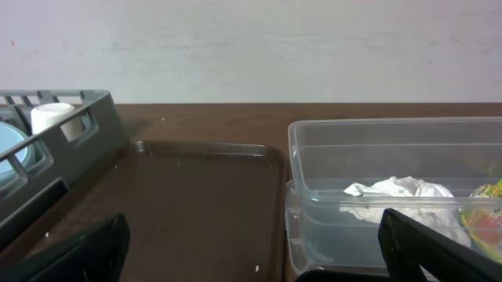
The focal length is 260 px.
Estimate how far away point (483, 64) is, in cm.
51.2
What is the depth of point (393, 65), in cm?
53.8
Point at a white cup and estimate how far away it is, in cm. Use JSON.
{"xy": [48, 113], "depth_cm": 36.9}
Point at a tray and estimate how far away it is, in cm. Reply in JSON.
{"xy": [196, 192], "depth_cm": 35.5}
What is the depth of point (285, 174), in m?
0.368
